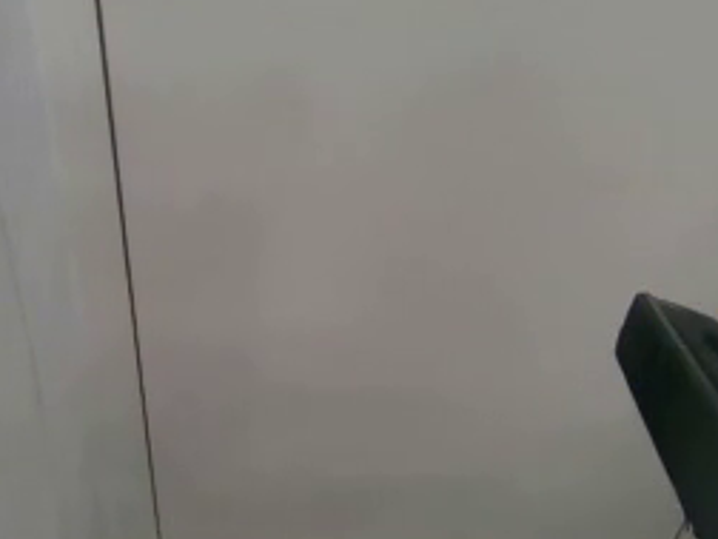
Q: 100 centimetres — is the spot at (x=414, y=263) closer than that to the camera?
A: Yes
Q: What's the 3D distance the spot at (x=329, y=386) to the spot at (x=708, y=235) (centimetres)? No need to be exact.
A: Around 24 centimetres
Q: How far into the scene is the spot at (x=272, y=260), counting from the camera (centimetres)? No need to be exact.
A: Around 54 centimetres
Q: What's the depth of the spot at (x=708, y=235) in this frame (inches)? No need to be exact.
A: Around 22 inches
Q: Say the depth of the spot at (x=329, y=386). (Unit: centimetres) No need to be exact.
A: Around 61 centimetres
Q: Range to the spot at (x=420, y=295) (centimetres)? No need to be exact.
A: Around 57 centimetres
